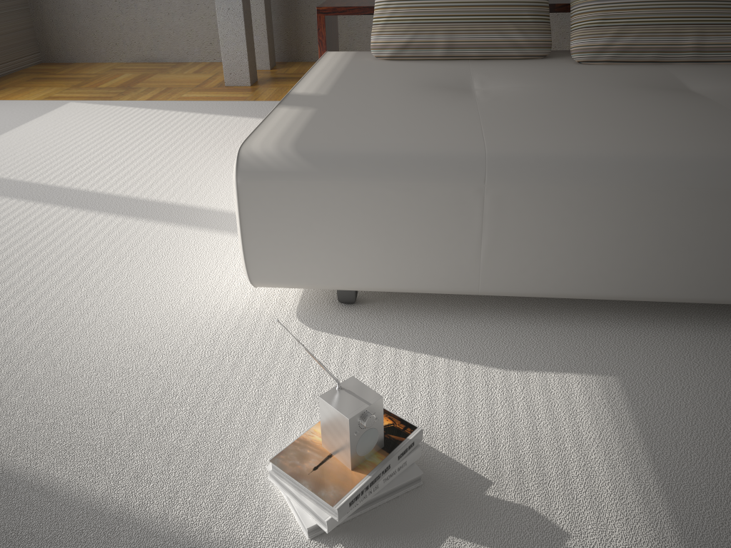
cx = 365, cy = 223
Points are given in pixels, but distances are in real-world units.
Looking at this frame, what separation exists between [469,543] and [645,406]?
0.60 m

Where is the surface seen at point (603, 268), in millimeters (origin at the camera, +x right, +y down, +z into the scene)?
(644, 122, 1707)

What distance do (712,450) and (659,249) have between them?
515 millimetres

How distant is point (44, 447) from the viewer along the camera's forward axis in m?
1.44

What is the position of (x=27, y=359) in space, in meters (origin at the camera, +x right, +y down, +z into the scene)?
(-0.93, 0.37, 1.74)

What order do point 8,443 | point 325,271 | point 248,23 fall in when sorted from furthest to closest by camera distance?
1. point 248,23
2. point 325,271
3. point 8,443

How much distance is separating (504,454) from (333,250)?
70cm

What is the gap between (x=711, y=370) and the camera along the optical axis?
1626 millimetres

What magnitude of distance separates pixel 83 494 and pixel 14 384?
488 millimetres

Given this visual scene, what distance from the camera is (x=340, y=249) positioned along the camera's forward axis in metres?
1.77

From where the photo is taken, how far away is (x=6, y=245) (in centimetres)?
239

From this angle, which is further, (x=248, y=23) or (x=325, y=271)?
(x=248, y=23)

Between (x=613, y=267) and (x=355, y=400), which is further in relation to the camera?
(x=613, y=267)

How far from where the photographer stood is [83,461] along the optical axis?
1399 mm

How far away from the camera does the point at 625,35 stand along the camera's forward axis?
2.56 meters

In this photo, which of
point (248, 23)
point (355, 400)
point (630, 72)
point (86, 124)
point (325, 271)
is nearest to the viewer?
point (355, 400)

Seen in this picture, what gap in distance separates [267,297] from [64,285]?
702 millimetres

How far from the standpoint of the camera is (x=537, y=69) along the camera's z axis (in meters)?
2.55

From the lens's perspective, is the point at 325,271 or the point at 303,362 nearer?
the point at 303,362

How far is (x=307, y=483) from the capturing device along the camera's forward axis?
1.21 meters

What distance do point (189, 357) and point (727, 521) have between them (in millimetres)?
1304

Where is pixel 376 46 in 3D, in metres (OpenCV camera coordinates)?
(0.05, -0.78, 2.79)

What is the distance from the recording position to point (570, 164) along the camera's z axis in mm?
1621
